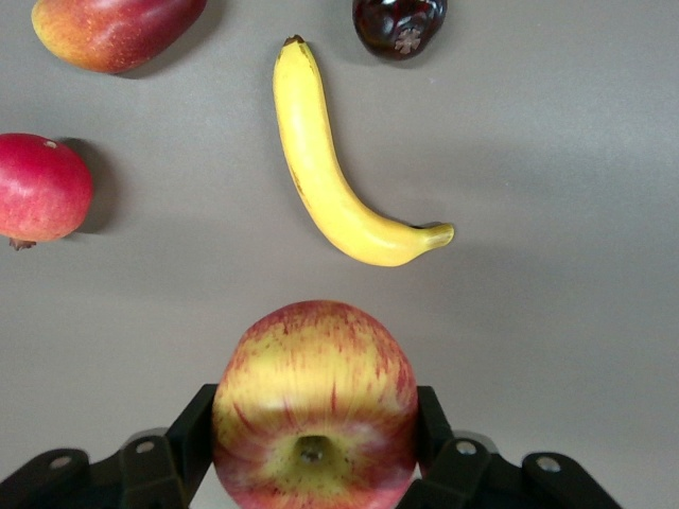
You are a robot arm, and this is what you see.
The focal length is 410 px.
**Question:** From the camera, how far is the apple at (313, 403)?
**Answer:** Around 121 mm.

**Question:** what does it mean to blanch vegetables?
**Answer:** boil briefly, then chill in ice water

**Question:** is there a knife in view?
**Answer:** no, no knife visible

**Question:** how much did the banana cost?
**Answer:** can't tell from a photo

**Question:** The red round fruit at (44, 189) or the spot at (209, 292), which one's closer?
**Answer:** It's the red round fruit at (44, 189).

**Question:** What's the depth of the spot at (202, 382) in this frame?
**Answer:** Its depth is about 398 mm.

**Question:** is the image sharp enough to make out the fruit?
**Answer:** Yes, the fruit is reasonably clear, with soft shadows on the grey surface.

